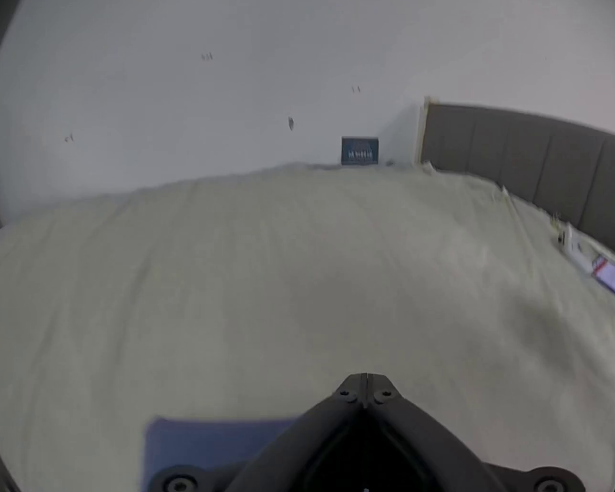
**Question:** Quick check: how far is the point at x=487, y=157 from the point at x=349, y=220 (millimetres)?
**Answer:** 589 mm.

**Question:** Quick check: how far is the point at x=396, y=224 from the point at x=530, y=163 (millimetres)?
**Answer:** 488 mm.

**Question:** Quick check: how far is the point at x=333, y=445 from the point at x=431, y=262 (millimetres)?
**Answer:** 386 mm.

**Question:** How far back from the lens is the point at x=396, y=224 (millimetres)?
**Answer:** 514 mm.

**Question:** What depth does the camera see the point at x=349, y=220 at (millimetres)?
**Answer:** 535 mm.

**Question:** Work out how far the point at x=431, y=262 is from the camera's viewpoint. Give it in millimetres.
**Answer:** 398 mm.

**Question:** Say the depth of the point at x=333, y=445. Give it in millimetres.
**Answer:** 65 mm.

